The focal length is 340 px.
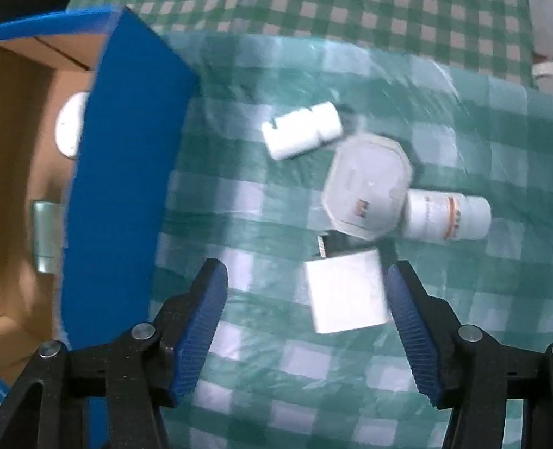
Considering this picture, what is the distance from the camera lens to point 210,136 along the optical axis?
0.24 m

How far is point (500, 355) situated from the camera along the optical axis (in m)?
0.06

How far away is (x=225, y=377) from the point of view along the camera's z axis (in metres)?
0.25

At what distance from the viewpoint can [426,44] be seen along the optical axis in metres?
0.52

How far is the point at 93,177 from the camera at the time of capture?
162mm

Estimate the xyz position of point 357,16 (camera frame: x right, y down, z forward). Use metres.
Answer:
(0.150, -0.396, 0.536)

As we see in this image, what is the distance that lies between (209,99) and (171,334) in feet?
0.68

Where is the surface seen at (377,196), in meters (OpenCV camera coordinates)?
(0.064, -0.017, 0.206)

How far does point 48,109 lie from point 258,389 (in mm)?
334

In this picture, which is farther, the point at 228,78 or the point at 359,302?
the point at 228,78

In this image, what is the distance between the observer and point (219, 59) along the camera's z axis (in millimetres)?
240

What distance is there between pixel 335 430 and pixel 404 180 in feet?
0.68

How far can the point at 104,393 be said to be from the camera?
71 millimetres

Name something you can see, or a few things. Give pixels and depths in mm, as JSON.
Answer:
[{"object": "octagonal white container", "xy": [369, 185], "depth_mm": 207}, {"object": "white square block", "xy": [347, 297], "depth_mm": 207}, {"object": "box", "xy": [124, 179], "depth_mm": 192}, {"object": "small white bottle", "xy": [301, 129], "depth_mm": 208}]

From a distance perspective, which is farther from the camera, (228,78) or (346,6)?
(346,6)

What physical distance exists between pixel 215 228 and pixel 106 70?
5.43 inches

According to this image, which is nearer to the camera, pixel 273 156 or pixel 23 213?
pixel 273 156

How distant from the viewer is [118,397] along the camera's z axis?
0.06m
